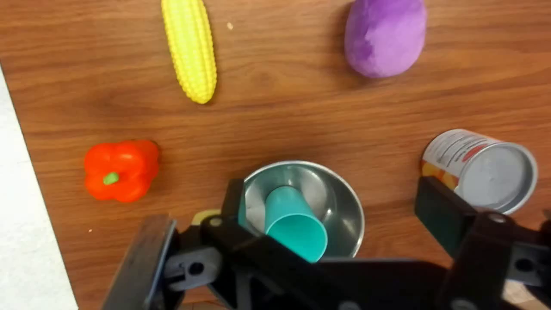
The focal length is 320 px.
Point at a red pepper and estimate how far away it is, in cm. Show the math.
Position in the image: (121, 164)
Opposite edges: (121, 142), (123, 201)
Apparent size = sqrt((123 - 121)^2 + (201 - 142)^2) = 59 px
Real size: about 4.4 cm
Distance = focal length * real size / apparent size = 320 * 4.4 / 59 = 23.9 cm
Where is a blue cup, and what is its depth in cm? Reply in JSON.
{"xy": [293, 226], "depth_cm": 26.9}
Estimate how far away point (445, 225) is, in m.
0.137
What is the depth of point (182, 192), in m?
0.300
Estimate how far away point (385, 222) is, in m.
0.326
